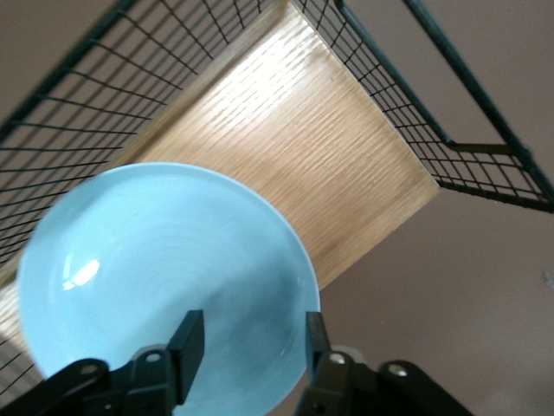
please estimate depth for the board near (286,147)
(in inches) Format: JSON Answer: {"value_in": 8.1}
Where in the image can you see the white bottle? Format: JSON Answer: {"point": null}
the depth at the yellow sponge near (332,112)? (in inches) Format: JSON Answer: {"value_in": null}
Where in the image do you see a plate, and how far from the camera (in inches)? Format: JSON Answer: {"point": [130, 261], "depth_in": 8.5}
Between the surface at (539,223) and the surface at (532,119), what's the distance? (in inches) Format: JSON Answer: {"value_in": 4.7}
